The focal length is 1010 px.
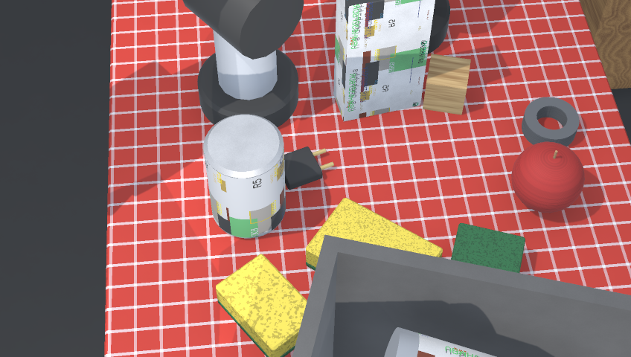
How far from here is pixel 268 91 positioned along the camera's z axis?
3.475 feet

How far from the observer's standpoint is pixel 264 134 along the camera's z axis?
3.060 ft

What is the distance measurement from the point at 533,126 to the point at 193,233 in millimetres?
370

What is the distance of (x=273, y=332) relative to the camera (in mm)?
903

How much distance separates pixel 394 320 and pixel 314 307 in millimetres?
112

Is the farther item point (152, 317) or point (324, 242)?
point (152, 317)

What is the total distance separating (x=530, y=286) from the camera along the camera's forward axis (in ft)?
2.350

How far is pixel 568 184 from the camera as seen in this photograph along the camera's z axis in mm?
970

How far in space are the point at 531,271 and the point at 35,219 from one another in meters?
1.136

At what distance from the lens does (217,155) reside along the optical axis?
91.9cm

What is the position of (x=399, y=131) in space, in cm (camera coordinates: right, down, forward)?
(9.0, -5.0, 107.6)

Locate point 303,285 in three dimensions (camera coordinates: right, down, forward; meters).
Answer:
(-0.012, 0.102, 0.967)

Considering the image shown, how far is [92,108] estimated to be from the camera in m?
2.006

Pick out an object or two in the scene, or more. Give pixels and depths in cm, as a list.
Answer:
- plug (303,167): 102.9 cm
- can (245,175): 90.9 cm

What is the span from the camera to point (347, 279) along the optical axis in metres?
0.760

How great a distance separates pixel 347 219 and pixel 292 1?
0.214 metres

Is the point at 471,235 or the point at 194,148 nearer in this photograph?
the point at 471,235

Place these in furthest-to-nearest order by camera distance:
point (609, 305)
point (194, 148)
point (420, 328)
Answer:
point (194, 148)
point (420, 328)
point (609, 305)
